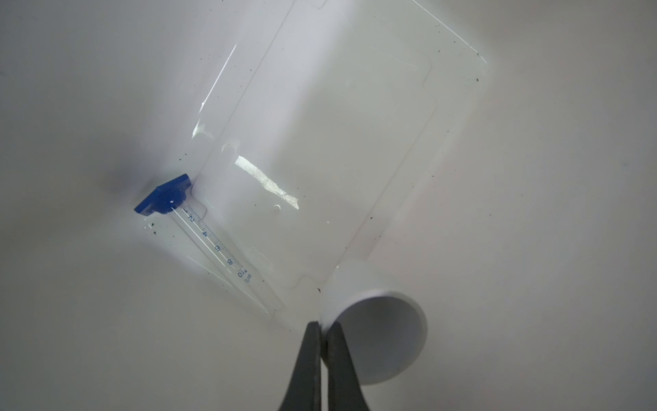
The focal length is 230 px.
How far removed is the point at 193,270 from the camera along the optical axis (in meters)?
0.201

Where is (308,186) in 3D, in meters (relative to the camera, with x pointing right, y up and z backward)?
(-0.016, 0.014, -0.196)

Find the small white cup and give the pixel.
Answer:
(376, 331)

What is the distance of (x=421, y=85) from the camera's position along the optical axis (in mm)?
186

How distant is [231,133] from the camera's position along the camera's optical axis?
0.188 meters

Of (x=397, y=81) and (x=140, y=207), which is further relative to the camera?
(x=397, y=81)

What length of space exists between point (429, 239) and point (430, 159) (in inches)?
2.56

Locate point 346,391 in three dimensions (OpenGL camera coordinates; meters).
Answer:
(0.005, -0.046, -0.061)

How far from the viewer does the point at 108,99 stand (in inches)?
7.20

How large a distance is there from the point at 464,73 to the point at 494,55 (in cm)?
2.7

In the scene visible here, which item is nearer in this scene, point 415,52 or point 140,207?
point 140,207

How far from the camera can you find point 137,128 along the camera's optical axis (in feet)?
0.610

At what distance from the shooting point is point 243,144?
18.9 cm

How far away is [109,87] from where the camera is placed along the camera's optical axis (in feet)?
0.597

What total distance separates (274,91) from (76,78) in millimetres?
155

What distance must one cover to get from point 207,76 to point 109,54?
0.252ft

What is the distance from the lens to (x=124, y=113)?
0.605 feet

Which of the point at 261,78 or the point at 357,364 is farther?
the point at 261,78
